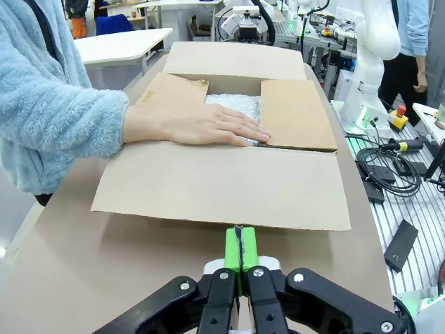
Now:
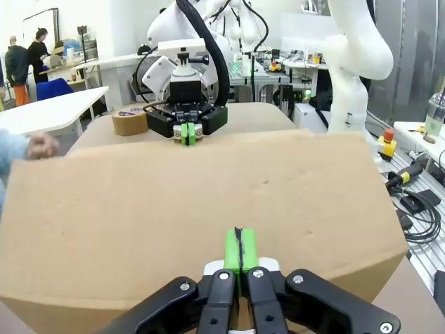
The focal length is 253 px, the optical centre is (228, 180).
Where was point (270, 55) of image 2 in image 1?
[325, 21]
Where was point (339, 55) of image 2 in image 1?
[363, 34]
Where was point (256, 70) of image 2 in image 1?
[308, 32]
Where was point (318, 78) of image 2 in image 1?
hidden
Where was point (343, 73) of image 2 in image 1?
[364, 50]
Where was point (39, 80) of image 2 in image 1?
[98, 14]
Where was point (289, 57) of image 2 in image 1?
[342, 26]
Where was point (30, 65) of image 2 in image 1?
[90, 0]
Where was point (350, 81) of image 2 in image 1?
[368, 57]
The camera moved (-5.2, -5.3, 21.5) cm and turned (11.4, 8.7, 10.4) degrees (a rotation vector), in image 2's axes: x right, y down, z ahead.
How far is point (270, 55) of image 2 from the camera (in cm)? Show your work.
Same point in image 1: (325, 21)
Lens distortion: too large to triangulate
Depth ≈ 260.2 cm
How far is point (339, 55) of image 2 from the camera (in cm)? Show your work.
Same point in image 1: (363, 34)
Lens distortion: too large to triangulate
Depth ≈ 59.4 cm
